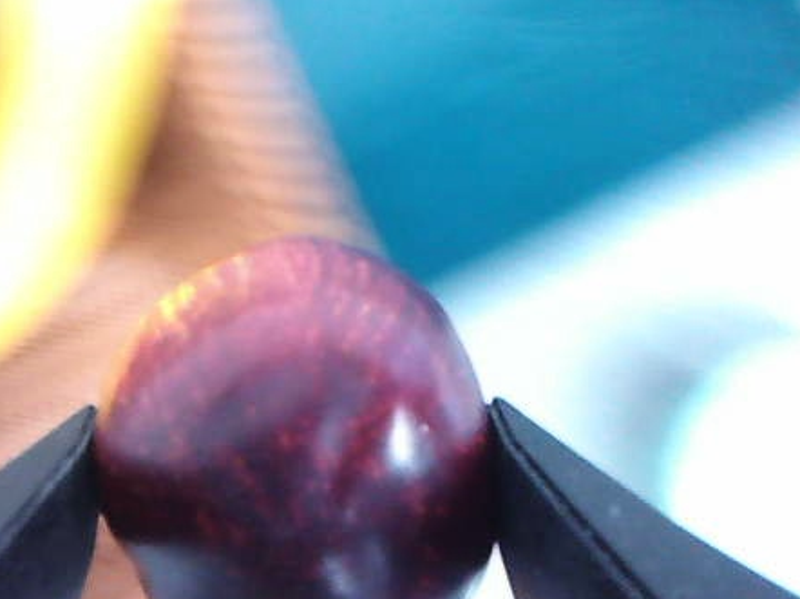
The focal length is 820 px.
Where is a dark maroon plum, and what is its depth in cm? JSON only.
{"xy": [294, 444], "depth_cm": 9.3}
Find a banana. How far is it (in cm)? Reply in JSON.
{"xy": [24, 190], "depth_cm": 24.7}
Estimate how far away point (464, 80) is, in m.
0.333
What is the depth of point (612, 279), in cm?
32.9
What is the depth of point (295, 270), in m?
0.111
